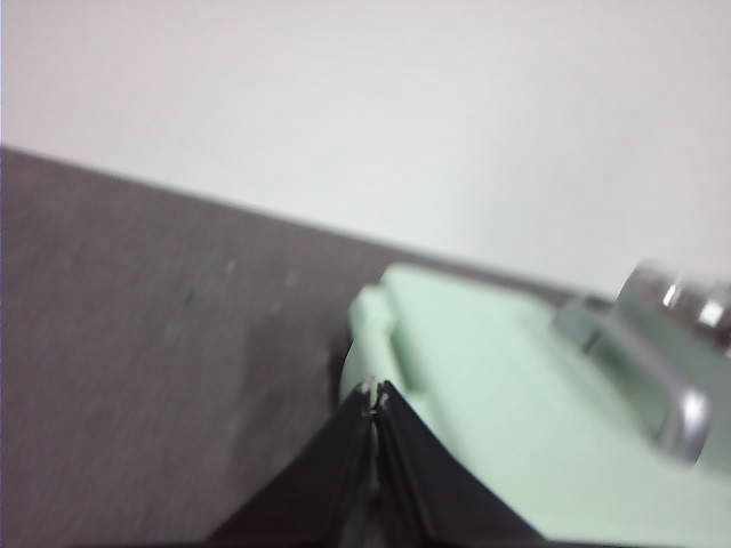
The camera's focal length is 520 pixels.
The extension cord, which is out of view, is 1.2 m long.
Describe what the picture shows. A blurry close view of a pale green, flat-topped object with a shiny grey part on its right, next to a dark brown-grey surface with a plain light wall behind and a dark gripper at the bottom.
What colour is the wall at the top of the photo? Light grey
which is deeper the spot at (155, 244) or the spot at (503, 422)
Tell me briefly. The spot at (155, 244) sits farther back.
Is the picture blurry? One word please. Yes
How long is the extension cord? The extension cord is 1.2 m long.
